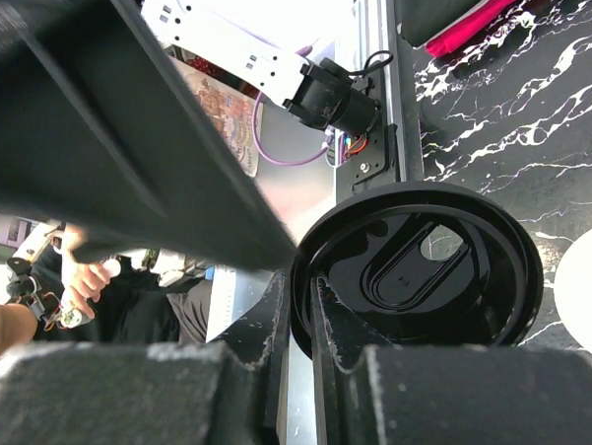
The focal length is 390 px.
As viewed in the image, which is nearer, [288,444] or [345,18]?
[288,444]

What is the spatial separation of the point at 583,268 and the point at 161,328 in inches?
43.02

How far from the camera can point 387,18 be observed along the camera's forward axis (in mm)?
635

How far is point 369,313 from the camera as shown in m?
0.155

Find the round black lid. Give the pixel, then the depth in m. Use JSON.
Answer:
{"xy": [415, 264], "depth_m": 0.149}

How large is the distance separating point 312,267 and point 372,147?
0.457 meters

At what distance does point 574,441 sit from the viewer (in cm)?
2.9

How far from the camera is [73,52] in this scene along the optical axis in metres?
0.096

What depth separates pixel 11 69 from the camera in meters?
0.091

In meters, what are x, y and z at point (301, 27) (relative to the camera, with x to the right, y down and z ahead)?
(0.013, -0.414, 0.822)

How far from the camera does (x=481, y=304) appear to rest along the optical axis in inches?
5.86

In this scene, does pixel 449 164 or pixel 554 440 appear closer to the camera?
pixel 554 440

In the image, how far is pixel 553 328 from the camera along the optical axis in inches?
12.53

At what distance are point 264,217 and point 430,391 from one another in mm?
71

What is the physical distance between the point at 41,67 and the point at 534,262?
160 mm

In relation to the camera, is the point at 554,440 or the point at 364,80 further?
the point at 364,80

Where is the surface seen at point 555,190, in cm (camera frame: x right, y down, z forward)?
(23.8, -2.9, 34.6)

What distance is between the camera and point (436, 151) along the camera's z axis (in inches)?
18.73
